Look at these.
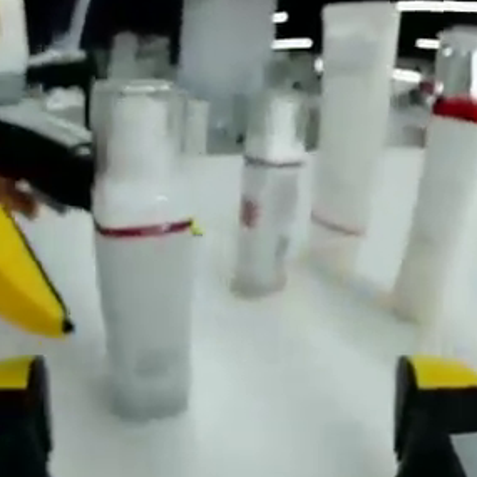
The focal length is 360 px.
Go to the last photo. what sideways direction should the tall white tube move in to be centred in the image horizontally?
left

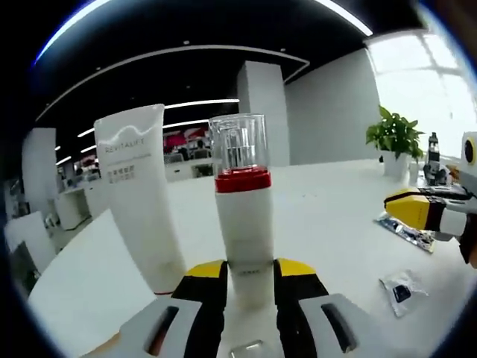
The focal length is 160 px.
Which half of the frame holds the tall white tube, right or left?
left

